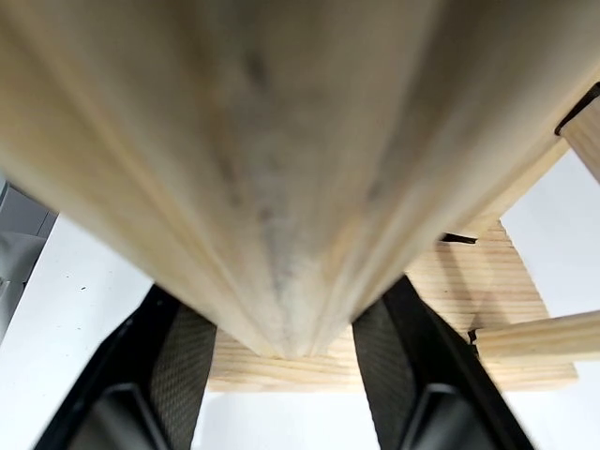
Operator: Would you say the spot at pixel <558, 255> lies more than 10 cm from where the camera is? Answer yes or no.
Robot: yes
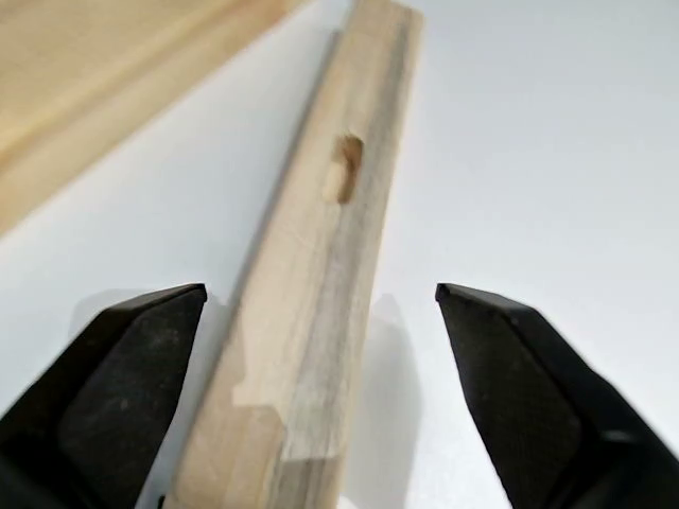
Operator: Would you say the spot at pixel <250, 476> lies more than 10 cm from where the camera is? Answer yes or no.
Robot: no
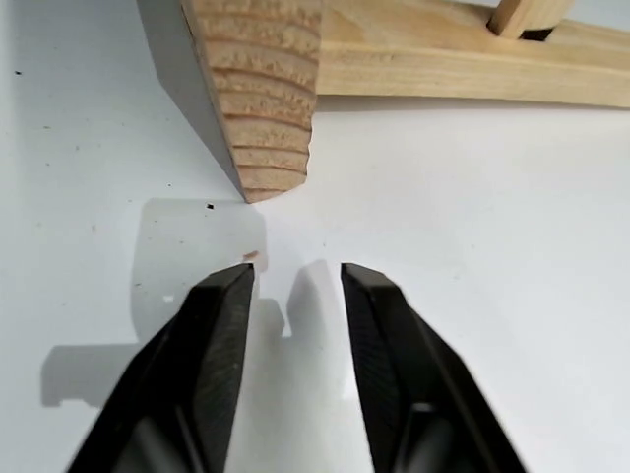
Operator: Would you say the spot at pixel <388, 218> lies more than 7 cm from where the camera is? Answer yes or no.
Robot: yes
